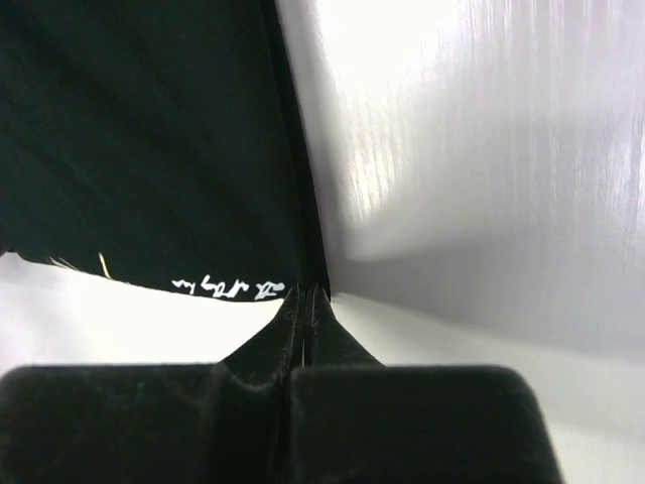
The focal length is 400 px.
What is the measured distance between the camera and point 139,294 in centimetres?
22.4

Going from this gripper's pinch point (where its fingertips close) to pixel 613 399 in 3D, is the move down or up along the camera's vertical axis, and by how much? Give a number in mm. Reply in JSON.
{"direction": "down", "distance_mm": 28}

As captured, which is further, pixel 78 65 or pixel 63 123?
pixel 63 123

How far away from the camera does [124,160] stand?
0.547 ft

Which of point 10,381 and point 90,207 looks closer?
point 10,381

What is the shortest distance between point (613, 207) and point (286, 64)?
0.315ft

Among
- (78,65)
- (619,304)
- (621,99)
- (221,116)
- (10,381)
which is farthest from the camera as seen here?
(78,65)

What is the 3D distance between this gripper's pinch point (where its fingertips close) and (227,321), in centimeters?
6.1

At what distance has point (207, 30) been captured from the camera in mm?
119

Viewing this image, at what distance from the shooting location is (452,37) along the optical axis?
0.095 metres

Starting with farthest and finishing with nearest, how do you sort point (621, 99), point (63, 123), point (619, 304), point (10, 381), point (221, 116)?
point (63, 123), point (221, 116), point (619, 304), point (621, 99), point (10, 381)

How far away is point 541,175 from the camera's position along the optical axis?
101 mm

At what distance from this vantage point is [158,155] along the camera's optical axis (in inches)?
6.15

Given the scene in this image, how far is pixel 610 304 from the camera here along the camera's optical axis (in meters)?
0.107

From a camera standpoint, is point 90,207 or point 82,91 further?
point 90,207

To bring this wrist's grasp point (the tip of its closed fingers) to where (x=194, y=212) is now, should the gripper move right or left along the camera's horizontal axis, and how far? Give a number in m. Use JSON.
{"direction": "left", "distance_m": 0.047}

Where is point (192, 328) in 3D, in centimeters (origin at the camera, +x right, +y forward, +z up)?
(-7.1, 21.1, -4.5)

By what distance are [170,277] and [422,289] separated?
0.392 ft

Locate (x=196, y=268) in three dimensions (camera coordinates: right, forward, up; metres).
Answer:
(-0.057, 0.175, -0.011)

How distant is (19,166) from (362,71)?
20.1 centimetres

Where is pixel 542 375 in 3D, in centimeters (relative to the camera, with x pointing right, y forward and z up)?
(7.1, 12.8, -4.3)

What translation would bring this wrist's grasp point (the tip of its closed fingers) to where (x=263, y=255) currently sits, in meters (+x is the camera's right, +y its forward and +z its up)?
(-0.018, 0.005, 0.015)

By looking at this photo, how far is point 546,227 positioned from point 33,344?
0.436 m

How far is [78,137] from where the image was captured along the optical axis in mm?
174

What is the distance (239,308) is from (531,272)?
0.121 metres

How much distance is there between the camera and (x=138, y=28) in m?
0.131

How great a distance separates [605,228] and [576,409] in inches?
2.60
